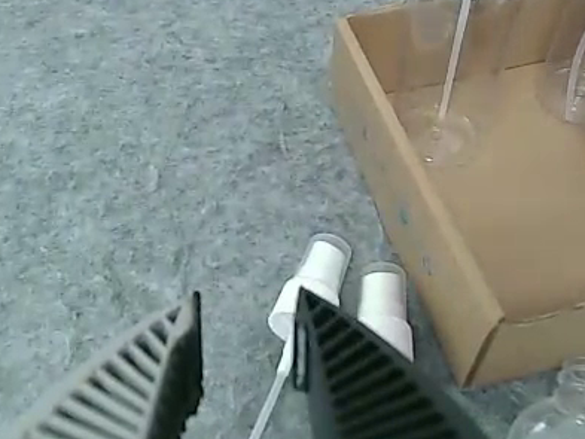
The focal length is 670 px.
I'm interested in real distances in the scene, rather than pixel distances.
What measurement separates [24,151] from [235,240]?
0.103m

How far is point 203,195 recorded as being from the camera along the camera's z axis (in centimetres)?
26.7

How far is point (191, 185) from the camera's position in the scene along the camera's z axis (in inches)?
10.62

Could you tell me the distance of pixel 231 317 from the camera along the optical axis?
0.237 m

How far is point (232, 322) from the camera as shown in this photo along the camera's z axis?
236 millimetres

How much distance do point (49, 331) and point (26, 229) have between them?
46 mm

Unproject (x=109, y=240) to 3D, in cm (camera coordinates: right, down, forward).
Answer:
(-7.0, 0.8, 25.6)

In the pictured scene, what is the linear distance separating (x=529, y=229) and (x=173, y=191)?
0.487 feet

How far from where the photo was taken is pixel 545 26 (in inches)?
13.16

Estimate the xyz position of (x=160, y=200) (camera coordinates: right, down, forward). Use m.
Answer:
(-0.053, -0.008, 0.266)

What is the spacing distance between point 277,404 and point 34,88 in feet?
0.614

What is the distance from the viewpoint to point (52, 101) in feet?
0.988

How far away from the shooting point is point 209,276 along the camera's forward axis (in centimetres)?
25.2

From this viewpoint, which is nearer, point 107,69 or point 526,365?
point 526,365

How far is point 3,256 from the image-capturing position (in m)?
0.253

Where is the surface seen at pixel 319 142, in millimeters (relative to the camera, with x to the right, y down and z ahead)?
(11, -32, 281)

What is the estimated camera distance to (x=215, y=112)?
0.967 feet

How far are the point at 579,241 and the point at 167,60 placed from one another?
202 millimetres

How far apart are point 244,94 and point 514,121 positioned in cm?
12.8
